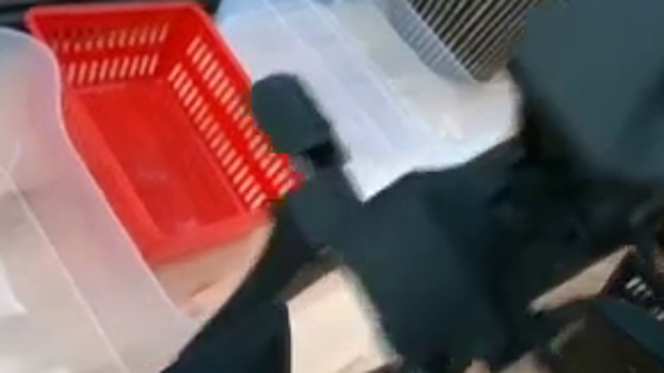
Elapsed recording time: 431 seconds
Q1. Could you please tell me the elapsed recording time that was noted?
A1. The elapsed recording time noted was 431 seconds.

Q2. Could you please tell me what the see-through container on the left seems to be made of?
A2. It seems to be made of translucent plastic.

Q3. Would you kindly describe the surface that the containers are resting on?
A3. They appear to be resting on a pale, beige or light wood-coloured surface.

Q4. Are the camera and the red basket at pixel (156, 120) more than 20 cm apart? Answer in JSON.
A4. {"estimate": true}

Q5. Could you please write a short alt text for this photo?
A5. A blurry close-up shows dark gripper parts in front of several plastic containers, one of them bright red.

